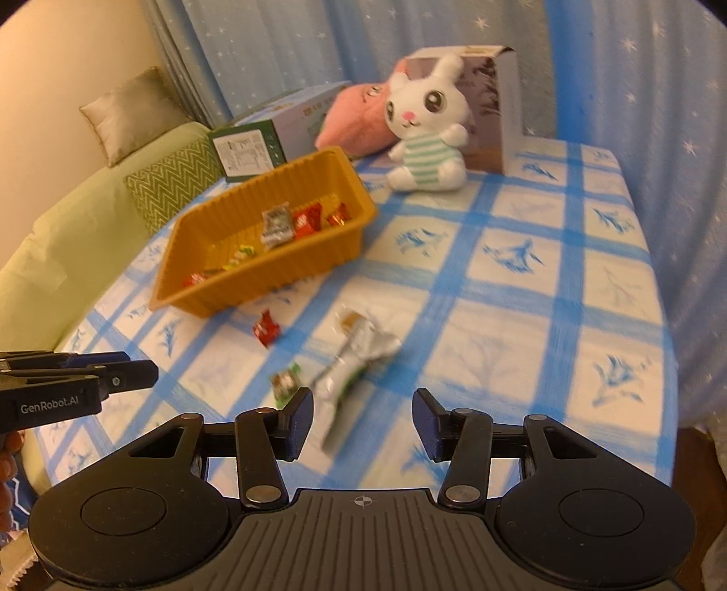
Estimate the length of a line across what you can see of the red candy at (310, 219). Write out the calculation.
Real size ≈ 3.7 cm
Opposite edges: (294, 226), (321, 215)
Apparent size = √((321 − 294)² + (226 − 215)²) = 29 px
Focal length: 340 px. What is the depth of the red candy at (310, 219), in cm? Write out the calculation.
Depth = focal length × real size / apparent size = 340 × 3.7 / 29 = 43.4 cm
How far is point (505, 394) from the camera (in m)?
0.241
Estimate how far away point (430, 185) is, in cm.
42.1
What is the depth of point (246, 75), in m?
1.000
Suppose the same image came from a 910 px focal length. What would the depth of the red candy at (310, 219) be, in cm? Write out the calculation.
Depth = focal length × real size / apparent size = 910 × 3.7 / 29 = 116.1 cm
